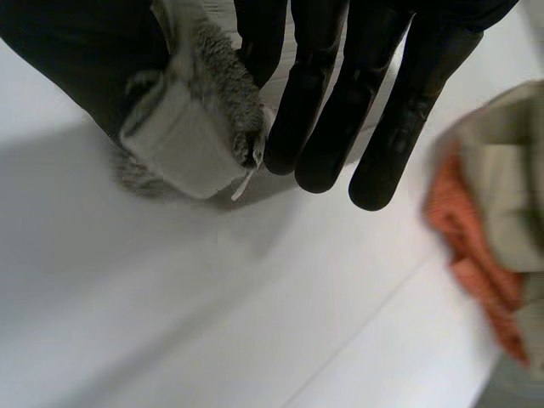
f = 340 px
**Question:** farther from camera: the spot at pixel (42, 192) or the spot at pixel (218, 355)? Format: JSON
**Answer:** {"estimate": "spot at pixel (218, 355)"}

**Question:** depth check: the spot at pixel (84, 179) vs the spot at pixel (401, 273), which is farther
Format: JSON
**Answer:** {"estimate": "spot at pixel (401, 273)"}

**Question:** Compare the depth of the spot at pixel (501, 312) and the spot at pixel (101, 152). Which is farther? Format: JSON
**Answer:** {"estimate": "spot at pixel (501, 312)"}

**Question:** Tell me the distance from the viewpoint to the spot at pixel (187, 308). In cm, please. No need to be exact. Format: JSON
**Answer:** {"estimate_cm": 17}

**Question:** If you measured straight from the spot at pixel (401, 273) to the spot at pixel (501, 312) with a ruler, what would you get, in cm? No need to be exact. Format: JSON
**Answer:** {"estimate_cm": 11}

